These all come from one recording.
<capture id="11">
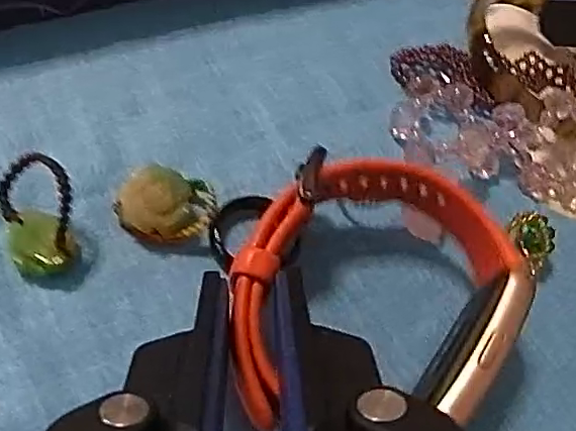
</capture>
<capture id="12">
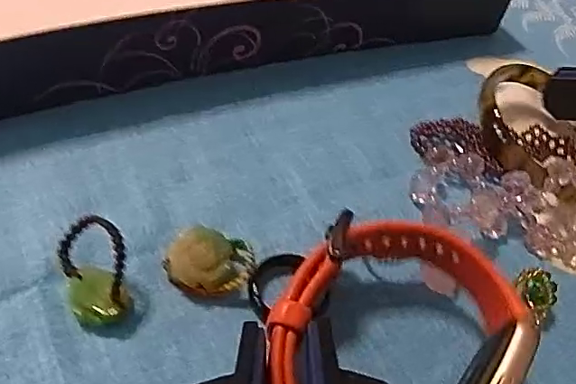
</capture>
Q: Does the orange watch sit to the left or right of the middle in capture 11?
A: Right.
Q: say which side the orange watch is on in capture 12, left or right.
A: Right.
